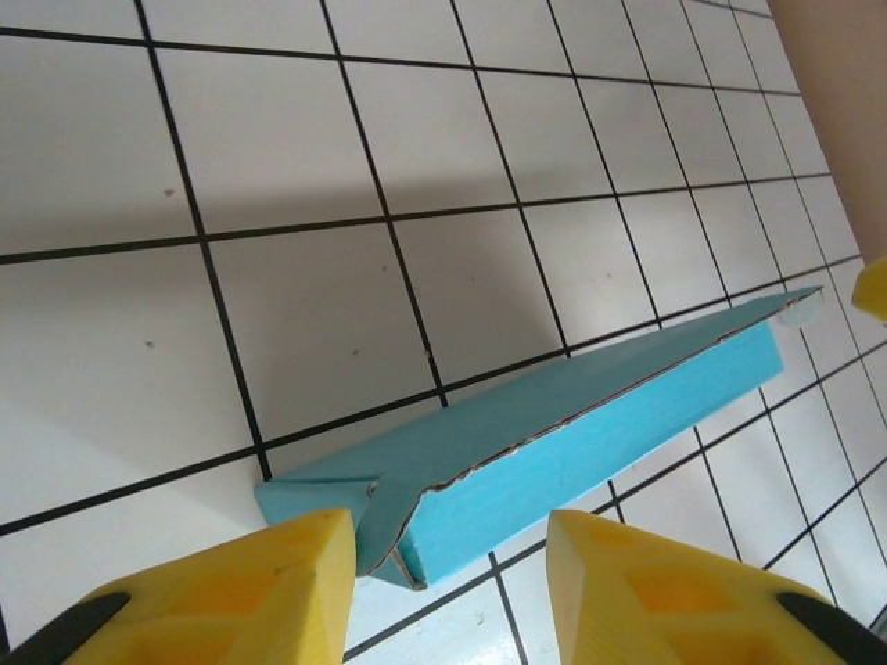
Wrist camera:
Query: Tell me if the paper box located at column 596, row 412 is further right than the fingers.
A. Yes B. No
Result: A.
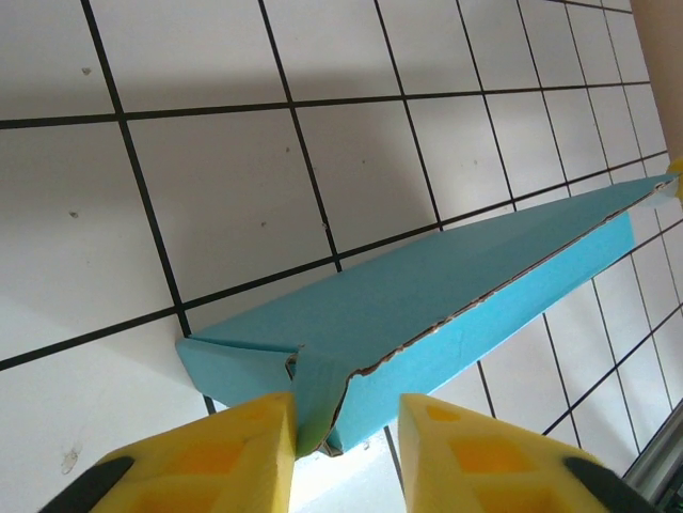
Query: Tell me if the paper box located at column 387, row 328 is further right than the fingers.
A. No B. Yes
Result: B.
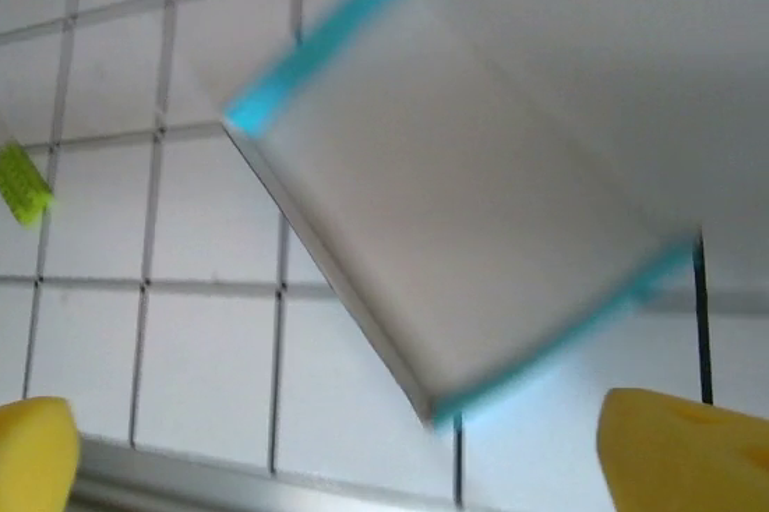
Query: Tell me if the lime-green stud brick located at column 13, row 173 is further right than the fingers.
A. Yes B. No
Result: B.
